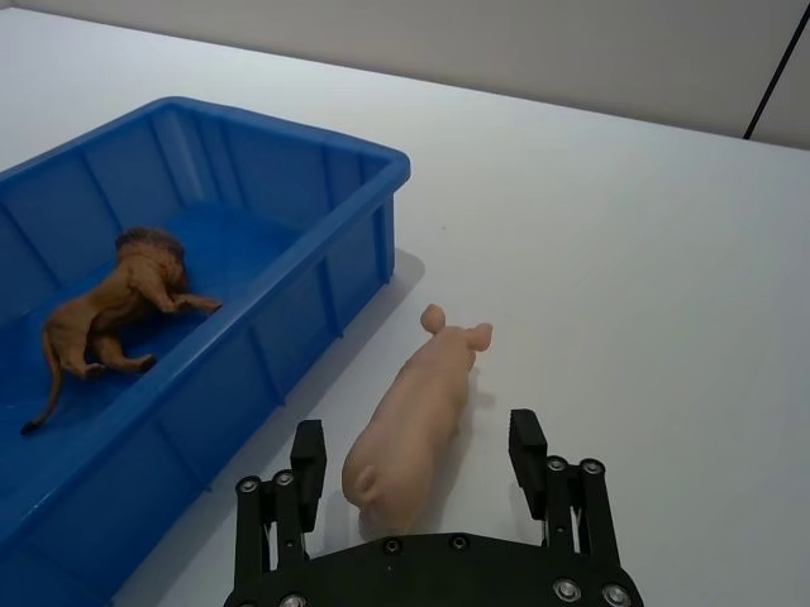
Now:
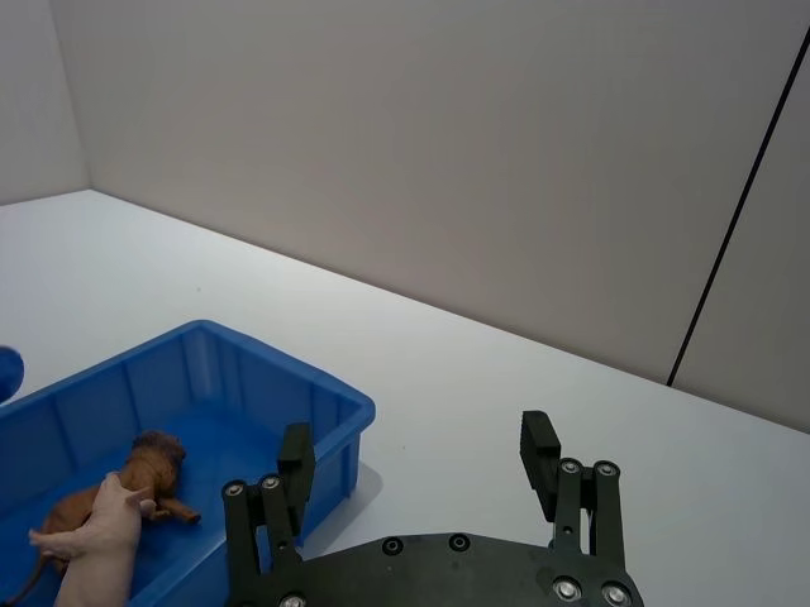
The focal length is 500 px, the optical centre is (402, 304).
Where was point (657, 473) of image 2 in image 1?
[747, 228]
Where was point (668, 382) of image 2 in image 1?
[746, 134]
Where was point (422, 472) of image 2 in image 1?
[468, 251]
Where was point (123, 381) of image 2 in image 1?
[85, 173]
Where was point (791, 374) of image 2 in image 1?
out of view
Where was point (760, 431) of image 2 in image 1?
out of view
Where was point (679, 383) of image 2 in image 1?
[759, 135]
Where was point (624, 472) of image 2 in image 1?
[708, 230]
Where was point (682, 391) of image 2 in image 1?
[764, 143]
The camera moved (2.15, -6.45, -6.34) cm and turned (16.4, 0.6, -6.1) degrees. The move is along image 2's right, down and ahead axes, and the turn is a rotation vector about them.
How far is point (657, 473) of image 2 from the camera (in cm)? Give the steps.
Same point in image 1: (747, 228)
Lens distortion: small
Corrected for the turn = (747, 228) rotated by (-16.4, -0.6, 6.1) degrees = (741, 409)
Shift in x = 741 − 657 = 84 px
Pixels from centre = 741 − 402 = 339 px
Depth = (focal length × move right − pixels from centre × move ahead) ÷ shift = (500 × 2.15 − 339 × (-6.34)) ÷ 84 = (1075 − (-2149.26)) ÷ 84 = 3224.26 ÷ 84 = 38.4 cm
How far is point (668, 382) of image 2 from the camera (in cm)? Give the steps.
Same point in image 1: (746, 134)
Lens distortion: small
Corrected for the turn = (746, 134) rotated by (-16.4, -0.6, 6.1) degrees = (732, 318)
Shift in x = 732 − 668 = 64 px
Pixels from centre = 732 − 402 = 330 px
Depth = (focal length × move right − pixels from centre × move ahead) ÷ shift = (500 × 2.15 − 330 × (-6.34)) ÷ 64 = (1075 − (-2092.2)) ÷ 64 = 3167.2 ÷ 64 = 49.5 cm
